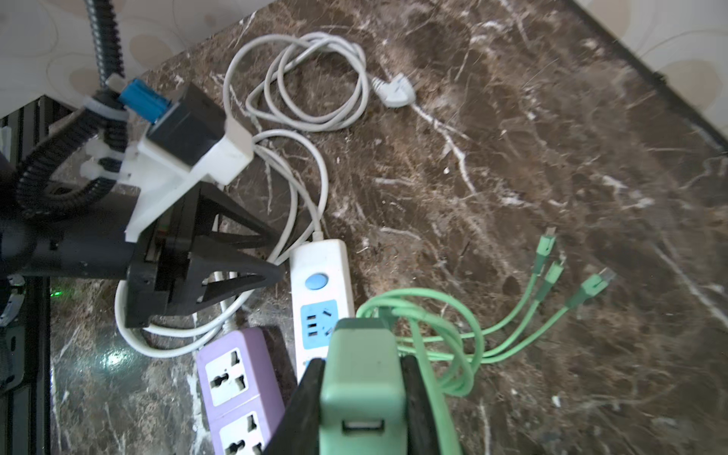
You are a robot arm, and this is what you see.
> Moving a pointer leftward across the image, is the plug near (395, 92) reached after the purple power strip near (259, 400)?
no
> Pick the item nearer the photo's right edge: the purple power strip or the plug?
the plug
